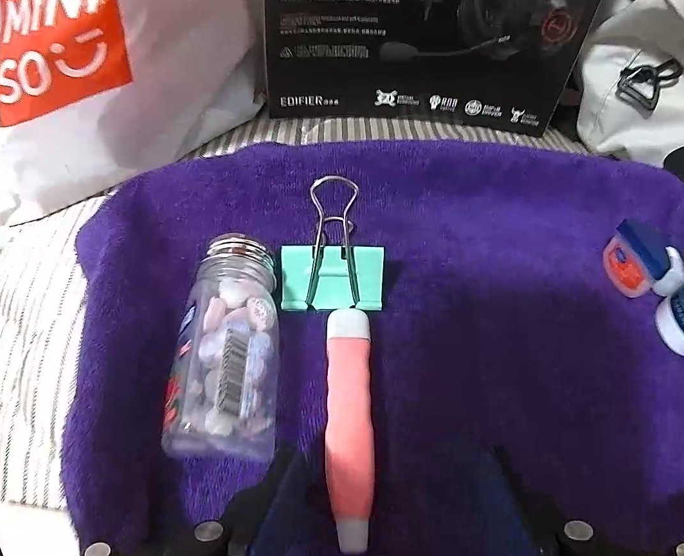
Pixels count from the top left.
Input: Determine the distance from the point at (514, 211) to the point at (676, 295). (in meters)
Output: 0.101 meters
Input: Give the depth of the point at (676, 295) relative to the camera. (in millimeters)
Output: 152 millimeters
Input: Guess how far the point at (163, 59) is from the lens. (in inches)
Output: 6.6 inches
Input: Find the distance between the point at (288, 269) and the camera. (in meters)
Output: 0.158 meters
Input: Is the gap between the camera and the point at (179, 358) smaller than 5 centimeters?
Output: No
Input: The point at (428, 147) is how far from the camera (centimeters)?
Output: 18.6 centimeters
